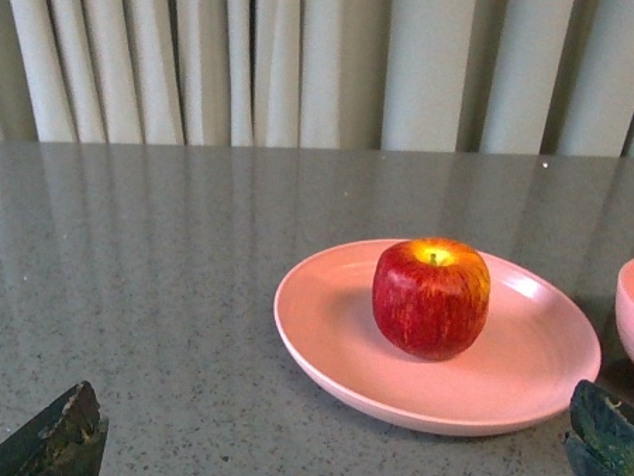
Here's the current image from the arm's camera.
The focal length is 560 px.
Find the real distance, not the image one, between the spot at pixel <103, 178> and the apple seen at <430, 297>. Report lengths in centimeters.

around 44.0 cm

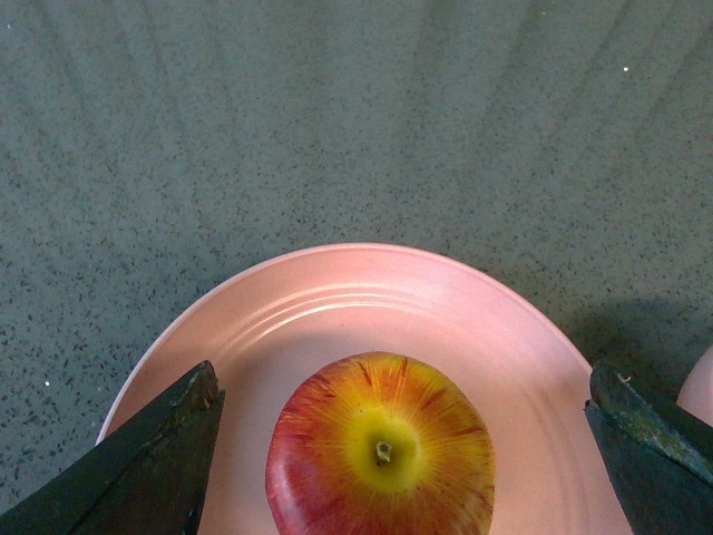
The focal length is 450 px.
Find the real distance, not the image one, between the apple seen at <380, 459> and the plate seen at <334, 302>. Report lengths in centimeters.

around 10.2 cm

